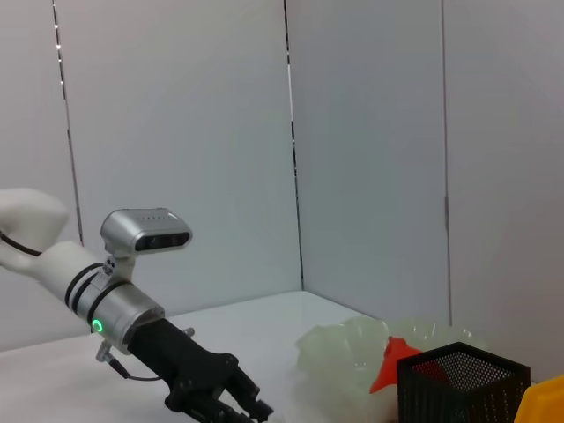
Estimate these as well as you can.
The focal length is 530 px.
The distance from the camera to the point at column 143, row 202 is 36.2 inches.
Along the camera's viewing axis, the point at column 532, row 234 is 23.5 inches out.
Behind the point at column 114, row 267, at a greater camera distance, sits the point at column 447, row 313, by 7.6 inches.
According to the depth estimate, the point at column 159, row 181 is 36.6 inches from the camera.
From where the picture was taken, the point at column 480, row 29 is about 24.7 inches away.
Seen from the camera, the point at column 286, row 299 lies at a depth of 39.8 inches.
